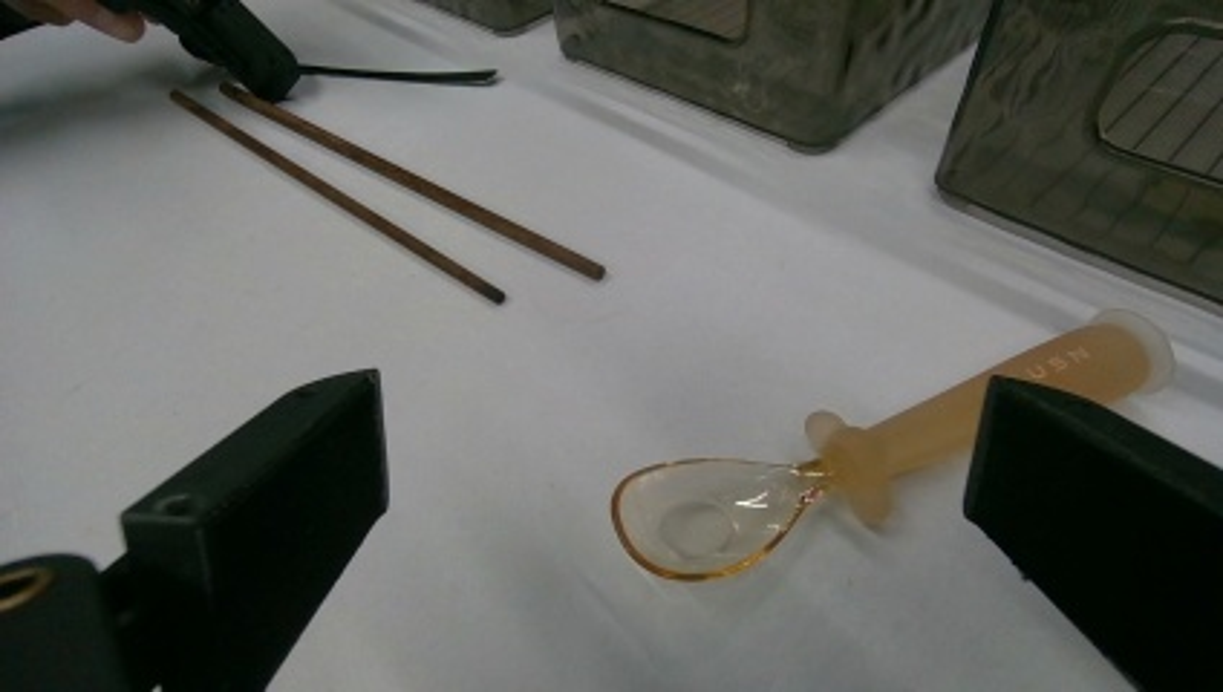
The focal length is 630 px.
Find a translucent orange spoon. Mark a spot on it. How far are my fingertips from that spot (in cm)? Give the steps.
Where the fingertips would meet: at (660, 382), depth ≈ 11.2 cm
Translucent orange spoon: at (708, 511), depth ≈ 13.9 cm
Ahead = object depth - fingertip depth = 13.9 - 11.2 = 2.7 cm
Right of the fingertips ≈ 1.3 cm
Down from the fingertips ≈ 3.0 cm
Total distance = sqrt(ahead^2 + right^2 + down^2) = sqrt(2.7^2 + 1.3^2 + 3.0^2) = 4.2 cm
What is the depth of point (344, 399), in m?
0.077
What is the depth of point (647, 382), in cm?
16.6
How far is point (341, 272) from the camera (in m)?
0.212
